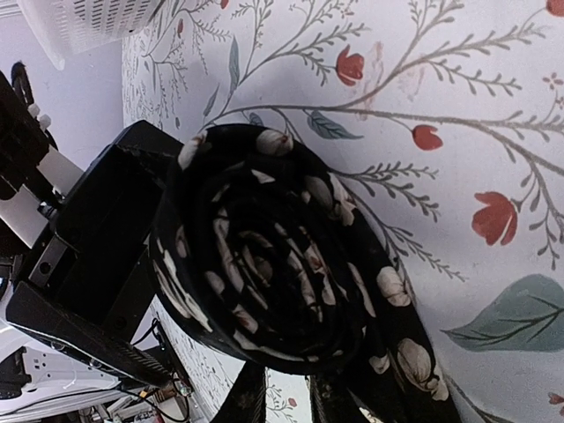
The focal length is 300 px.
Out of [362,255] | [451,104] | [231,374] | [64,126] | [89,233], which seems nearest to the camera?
[451,104]

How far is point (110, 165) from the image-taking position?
0.440 ft

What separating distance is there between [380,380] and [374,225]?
4.4 centimetres

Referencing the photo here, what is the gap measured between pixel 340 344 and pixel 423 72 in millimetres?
70

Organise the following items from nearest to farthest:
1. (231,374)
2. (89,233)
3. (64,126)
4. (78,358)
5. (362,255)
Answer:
(362,255)
(78,358)
(89,233)
(231,374)
(64,126)

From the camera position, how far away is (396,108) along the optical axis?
0.07 m

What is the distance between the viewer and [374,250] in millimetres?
79

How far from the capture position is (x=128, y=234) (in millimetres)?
144

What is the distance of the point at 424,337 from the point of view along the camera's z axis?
0.230ft

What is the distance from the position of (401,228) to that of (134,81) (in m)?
0.45

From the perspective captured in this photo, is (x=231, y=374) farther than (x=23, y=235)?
Yes

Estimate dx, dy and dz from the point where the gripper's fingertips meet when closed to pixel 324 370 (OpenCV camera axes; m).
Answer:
(0.009, -0.011, -0.025)

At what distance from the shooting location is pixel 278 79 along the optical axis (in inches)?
4.16

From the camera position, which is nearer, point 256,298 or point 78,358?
point 256,298

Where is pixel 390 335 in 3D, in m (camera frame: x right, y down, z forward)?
(0.029, 0.034, 0.074)

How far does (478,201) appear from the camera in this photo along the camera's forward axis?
5.6 cm

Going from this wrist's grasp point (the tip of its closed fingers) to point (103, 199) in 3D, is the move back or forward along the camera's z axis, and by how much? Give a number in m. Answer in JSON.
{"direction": "forward", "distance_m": 0.039}

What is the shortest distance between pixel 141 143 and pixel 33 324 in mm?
92

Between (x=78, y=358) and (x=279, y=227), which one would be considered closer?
(x=279, y=227)

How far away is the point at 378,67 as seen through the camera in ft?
0.23

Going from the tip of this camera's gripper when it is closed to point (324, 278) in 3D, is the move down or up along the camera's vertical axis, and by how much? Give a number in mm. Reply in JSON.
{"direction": "up", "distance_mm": 34}

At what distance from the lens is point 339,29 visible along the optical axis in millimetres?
77

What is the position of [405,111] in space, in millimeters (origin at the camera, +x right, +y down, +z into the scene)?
(30, -24, 67)

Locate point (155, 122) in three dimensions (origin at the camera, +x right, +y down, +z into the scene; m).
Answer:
(-0.133, -0.091, 0.286)

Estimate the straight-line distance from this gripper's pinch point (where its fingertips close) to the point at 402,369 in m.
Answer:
0.04

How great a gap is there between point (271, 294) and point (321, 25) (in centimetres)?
8.2

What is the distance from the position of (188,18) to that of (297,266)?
0.618ft
